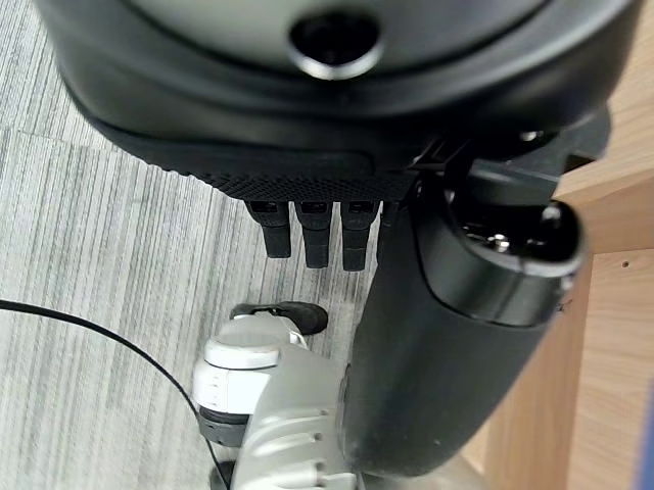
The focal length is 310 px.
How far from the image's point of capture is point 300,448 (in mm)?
168

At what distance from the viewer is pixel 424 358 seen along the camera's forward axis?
6.8 centimetres

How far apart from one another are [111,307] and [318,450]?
57.1 cm

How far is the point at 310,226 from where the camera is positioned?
16.3cm

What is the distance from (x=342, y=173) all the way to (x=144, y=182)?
651 millimetres

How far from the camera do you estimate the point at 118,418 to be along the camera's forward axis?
1.869 feet

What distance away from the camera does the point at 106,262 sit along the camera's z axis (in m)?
0.567

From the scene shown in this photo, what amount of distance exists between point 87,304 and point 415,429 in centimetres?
67.5

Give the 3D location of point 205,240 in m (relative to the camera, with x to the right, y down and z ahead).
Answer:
(-0.264, -0.032, 0.610)

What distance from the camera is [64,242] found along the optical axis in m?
0.551

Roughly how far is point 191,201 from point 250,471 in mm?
547

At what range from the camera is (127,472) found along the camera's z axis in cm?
57.2

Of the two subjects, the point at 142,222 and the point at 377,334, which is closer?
the point at 377,334

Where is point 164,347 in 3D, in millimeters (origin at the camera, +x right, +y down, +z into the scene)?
(-334, 171, 589)

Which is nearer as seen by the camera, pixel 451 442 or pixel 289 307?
pixel 451 442

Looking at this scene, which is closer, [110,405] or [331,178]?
[331,178]

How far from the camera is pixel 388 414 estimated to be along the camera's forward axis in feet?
0.263

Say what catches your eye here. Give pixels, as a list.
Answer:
- grey carpet (113,255)
